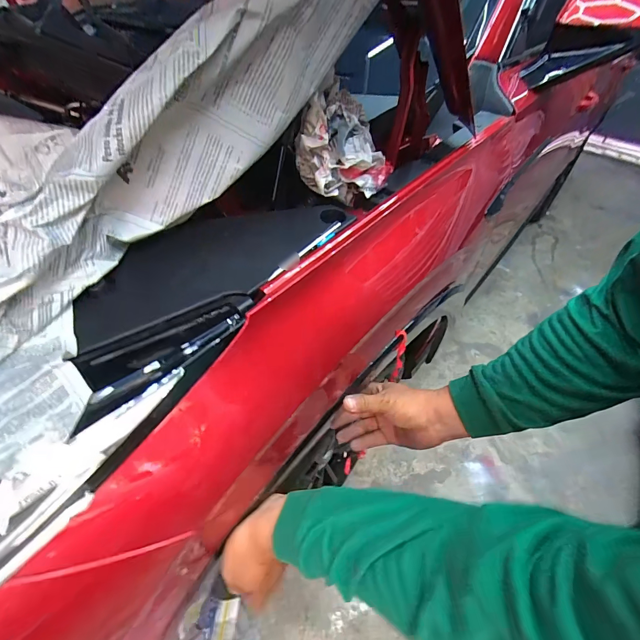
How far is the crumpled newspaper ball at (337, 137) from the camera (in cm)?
46.0
